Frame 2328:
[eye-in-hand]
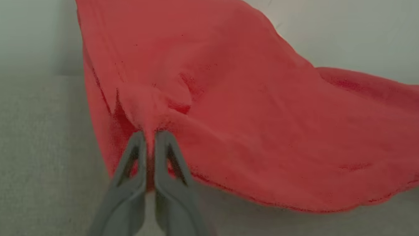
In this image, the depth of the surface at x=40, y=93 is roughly 21.1 cm.
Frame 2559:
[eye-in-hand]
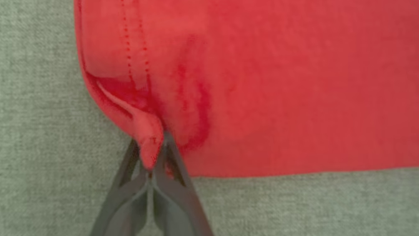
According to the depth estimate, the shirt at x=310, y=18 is 10.8 cm from the camera.
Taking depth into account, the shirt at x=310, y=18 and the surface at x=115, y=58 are 6.6 cm apart.
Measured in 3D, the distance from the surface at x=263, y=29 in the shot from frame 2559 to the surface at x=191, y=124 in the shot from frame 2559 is 4.0 cm.
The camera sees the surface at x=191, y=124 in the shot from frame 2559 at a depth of 9.5 cm.
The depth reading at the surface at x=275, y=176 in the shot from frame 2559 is 10.4 cm.
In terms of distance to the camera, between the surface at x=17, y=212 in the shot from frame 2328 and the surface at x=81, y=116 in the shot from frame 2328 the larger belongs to the surface at x=81, y=116 in the shot from frame 2328.
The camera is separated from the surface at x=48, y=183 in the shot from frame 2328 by 16.5 cm.
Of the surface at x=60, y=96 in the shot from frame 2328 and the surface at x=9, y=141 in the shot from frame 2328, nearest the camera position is the surface at x=9, y=141 in the shot from frame 2328.
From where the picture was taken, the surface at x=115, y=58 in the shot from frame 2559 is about 9.0 cm away.
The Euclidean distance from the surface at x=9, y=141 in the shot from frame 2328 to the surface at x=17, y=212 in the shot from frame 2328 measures 5.0 cm.
